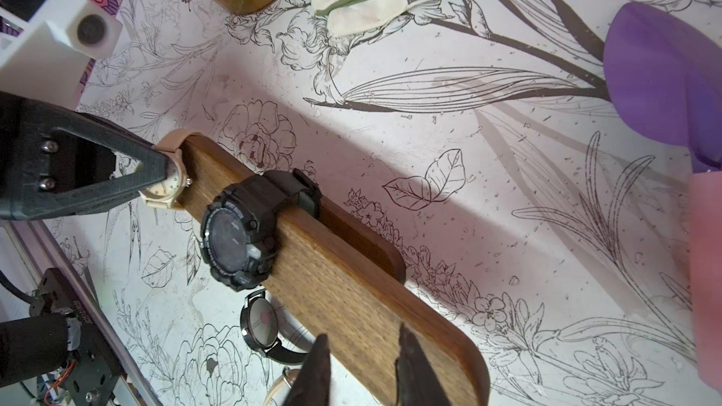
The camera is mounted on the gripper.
1. Lateral offset direction of the black watch at <240, 247> relative to the TCP: left or right? Use a full sentence.
Aligning the TCP with the black watch at <240, 247> requires a shift to the left.
2. What advance is still needed to bring the fingertips level with the beige watch at <160, 195>? Use a full sentence.
The remaining forward travel before the fingers are even with the beige watch at <160, 195> is 10.9 centimetres.
3. lateral delta fingertips to the beige watch at <160, 195>
Use a full sentence.
To line the gripper up with the beige watch at <160, 195>, it needs to move 13.9 centimetres left.
